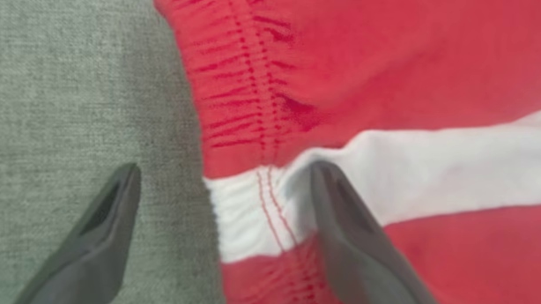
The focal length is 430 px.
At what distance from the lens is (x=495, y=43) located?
14.2 cm

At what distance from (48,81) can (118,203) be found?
0.164 feet

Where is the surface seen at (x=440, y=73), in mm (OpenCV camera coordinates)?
(49, -23, 131)

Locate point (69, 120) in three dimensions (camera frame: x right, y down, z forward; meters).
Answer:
(-0.056, -0.009, 0.114)

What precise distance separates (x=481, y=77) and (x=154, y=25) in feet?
0.336

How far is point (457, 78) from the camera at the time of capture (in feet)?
0.437

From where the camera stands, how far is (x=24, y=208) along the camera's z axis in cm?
10.2

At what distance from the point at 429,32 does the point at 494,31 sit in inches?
1.10

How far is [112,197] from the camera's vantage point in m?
0.091

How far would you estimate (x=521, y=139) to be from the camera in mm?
130

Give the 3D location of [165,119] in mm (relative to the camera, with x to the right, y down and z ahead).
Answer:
(-31, -10, 126)

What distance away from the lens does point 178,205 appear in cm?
11.9

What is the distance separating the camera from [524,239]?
0.427 feet

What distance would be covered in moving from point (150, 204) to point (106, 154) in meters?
0.019

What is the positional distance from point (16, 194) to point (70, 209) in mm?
14

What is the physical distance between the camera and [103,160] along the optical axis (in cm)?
11.4

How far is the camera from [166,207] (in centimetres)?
11.8

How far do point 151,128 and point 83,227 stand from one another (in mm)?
48
